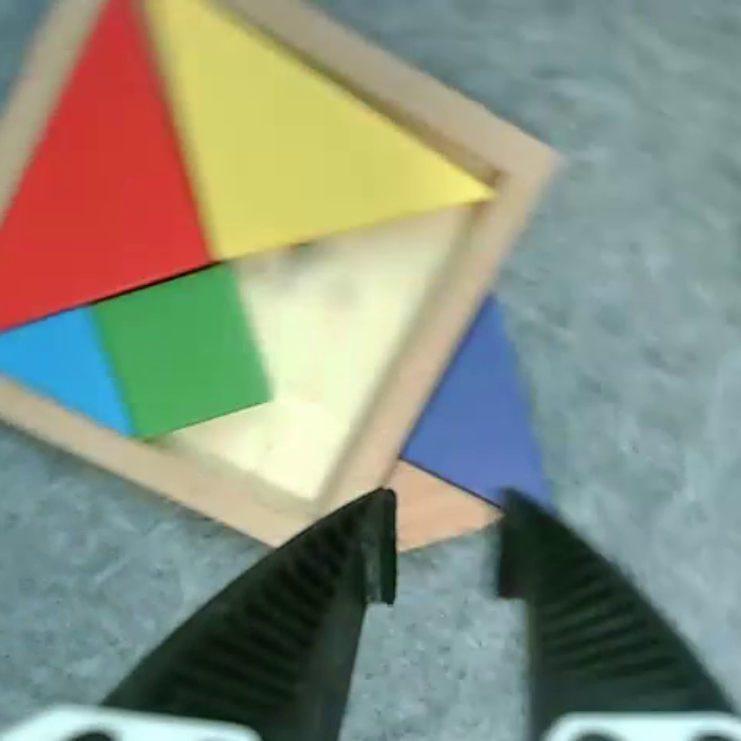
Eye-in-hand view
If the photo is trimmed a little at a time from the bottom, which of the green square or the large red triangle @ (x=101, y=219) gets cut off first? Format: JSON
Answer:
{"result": "the green square"}
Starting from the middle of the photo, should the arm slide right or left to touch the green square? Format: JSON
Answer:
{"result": "left"}
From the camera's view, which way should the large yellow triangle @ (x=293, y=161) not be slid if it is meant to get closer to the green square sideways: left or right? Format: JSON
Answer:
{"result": "right"}
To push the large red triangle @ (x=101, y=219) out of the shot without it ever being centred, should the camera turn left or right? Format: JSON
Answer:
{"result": "right"}
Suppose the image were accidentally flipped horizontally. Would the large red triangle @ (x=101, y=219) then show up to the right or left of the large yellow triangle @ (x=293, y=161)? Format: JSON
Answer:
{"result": "right"}
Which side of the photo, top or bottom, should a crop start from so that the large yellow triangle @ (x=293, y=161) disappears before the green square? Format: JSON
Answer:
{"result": "top"}
